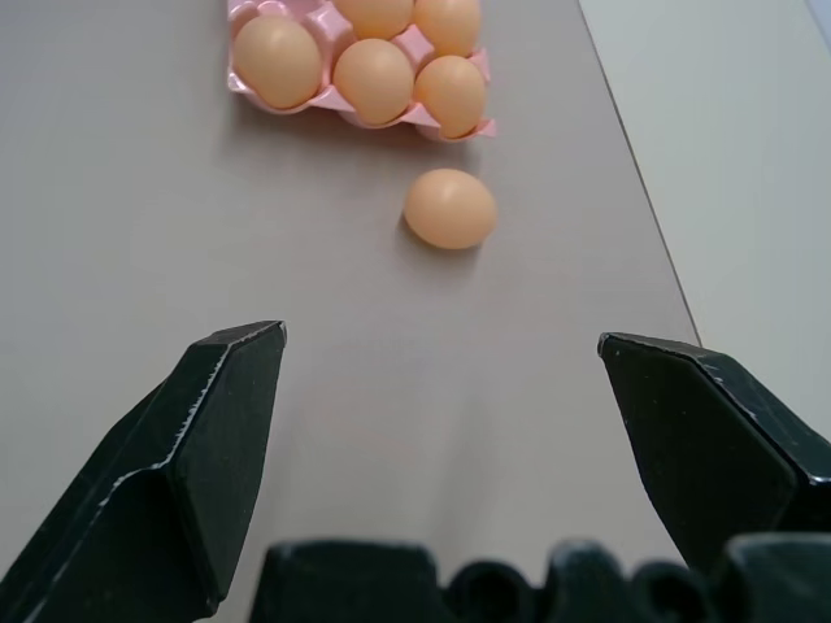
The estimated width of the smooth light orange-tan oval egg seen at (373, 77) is 36 millimetres.
